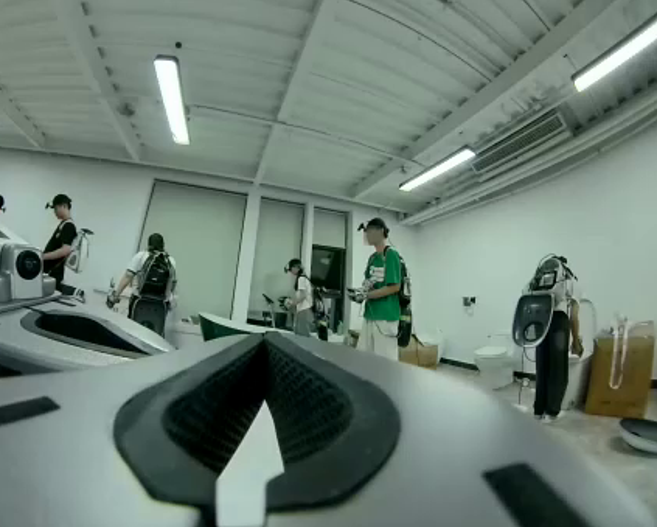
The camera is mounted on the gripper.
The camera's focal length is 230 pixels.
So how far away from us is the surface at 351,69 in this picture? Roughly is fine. 1.68 m
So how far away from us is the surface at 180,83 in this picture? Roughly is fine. 1.27 m
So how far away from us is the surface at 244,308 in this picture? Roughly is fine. 3.41 m
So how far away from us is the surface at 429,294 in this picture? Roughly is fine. 4.50 m
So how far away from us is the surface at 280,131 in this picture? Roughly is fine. 2.32 m
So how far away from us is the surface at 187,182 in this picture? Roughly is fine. 3.13 m
